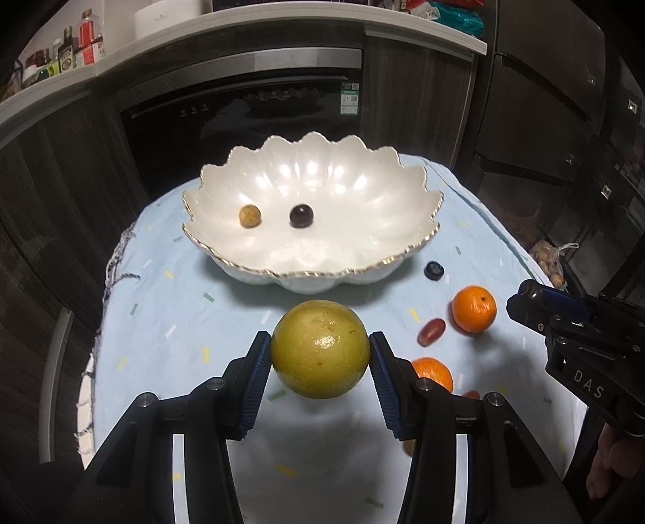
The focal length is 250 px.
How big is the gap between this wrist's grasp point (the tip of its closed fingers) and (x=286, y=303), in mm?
104

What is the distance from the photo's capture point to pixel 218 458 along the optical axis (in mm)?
43

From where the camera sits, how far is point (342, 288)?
241 millimetres

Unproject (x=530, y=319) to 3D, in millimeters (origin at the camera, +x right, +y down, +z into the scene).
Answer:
(148, 31, 125)

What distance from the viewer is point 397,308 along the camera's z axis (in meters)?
0.226

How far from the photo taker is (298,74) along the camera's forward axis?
414 mm

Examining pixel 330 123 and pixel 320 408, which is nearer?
pixel 320 408

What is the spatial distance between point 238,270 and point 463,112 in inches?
28.84

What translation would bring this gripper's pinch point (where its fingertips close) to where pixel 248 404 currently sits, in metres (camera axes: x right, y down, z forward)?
(-0.023, 0.008, -0.060)

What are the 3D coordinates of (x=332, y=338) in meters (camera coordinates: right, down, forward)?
(0.005, 0.026, 0.096)

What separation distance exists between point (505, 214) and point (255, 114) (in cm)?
84.5

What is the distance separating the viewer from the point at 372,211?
0.311 m

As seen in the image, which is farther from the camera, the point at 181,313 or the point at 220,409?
the point at 181,313

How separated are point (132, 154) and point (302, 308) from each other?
2.192ft

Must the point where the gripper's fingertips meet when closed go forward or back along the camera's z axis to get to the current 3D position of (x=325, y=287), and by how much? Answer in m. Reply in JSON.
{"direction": "forward", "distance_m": 0.060}

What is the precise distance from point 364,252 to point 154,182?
2.005ft

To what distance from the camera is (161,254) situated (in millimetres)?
269

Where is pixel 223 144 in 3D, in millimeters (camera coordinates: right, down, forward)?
(-234, -317, 511)

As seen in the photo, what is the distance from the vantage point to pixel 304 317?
4.04 inches

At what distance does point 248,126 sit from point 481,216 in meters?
0.519

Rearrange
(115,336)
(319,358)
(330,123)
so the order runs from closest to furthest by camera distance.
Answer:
(319,358) → (115,336) → (330,123)

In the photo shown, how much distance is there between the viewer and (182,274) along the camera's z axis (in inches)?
9.82

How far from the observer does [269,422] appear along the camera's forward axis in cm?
16.0

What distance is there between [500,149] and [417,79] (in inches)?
12.03

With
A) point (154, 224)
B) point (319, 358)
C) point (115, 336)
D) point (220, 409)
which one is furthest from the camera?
point (154, 224)

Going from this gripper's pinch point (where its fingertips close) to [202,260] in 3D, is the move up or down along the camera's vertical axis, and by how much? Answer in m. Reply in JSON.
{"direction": "up", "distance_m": 0.051}

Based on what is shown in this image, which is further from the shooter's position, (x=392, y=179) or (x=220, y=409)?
(x=392, y=179)
